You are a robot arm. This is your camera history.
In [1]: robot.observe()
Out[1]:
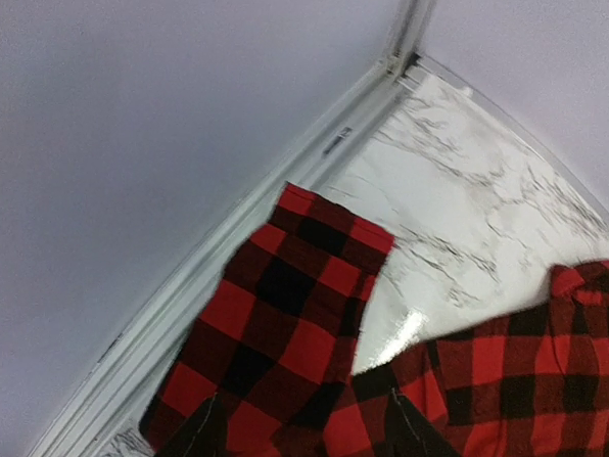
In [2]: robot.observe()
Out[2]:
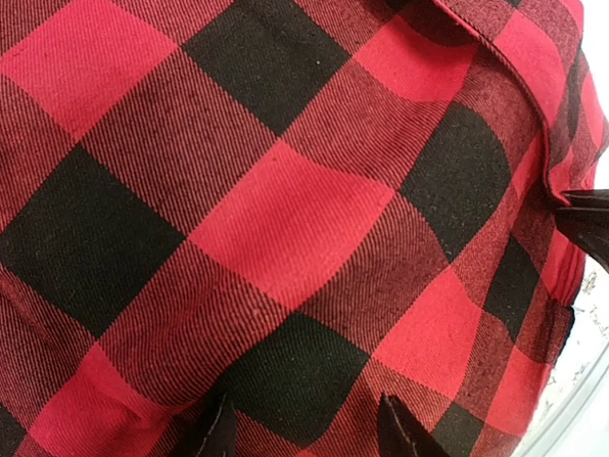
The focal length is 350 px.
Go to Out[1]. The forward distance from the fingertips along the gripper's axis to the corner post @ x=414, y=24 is 338 mm.
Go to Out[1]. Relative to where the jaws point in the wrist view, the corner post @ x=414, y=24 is 168 mm up.
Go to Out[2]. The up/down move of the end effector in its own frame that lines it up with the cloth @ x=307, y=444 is 11 mm down.
